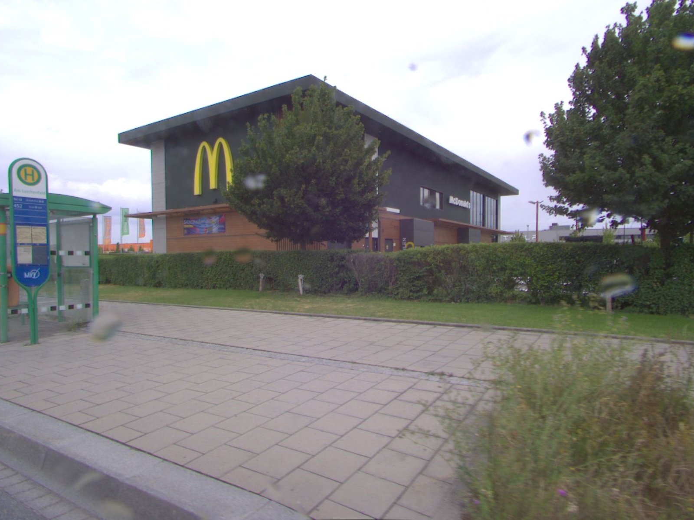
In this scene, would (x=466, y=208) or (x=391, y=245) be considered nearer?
(x=391, y=245)

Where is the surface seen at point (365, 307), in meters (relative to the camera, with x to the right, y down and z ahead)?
(0.44, 1.07, 9.94)

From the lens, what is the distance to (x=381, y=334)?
7078 millimetres

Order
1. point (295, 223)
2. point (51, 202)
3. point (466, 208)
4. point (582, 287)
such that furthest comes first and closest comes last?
point (466, 208) > point (295, 223) > point (582, 287) > point (51, 202)

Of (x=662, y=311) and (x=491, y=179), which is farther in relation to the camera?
(x=491, y=179)

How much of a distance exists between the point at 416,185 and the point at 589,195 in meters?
25.3

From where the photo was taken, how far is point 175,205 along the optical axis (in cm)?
2780

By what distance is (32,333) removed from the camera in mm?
8157

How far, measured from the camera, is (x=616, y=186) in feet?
24.0

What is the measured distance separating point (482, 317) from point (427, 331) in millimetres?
1608

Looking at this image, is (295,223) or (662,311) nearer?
(662,311)

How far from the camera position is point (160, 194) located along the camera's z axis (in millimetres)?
28746

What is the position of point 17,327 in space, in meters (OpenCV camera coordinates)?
(-6.75, 1.33, 8.88)

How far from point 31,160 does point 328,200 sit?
24.3 feet

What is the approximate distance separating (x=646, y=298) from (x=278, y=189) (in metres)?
9.48

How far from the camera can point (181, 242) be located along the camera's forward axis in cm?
2744

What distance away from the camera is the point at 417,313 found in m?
8.86

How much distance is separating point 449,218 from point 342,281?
2713cm

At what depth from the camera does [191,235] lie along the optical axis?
26945 mm

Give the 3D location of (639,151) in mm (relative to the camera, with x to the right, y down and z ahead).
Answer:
(5013, -1794, 7207)

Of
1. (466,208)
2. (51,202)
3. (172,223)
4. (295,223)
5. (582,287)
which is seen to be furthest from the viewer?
(466,208)

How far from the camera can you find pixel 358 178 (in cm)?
1325

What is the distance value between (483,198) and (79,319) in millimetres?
44885
